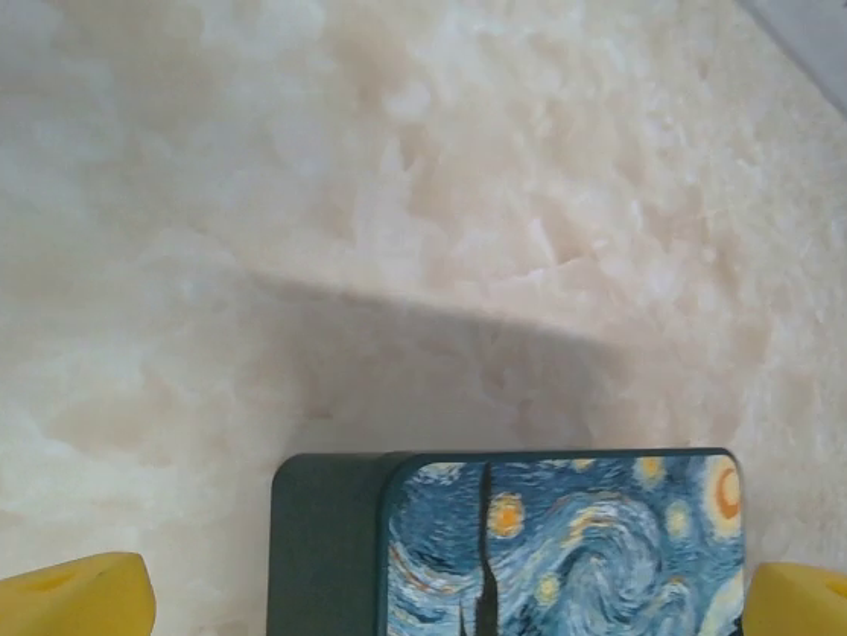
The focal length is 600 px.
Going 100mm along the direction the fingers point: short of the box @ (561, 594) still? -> No.
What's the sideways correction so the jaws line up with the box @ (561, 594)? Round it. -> Right 3cm.
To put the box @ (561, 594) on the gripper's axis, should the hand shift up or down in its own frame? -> Down.
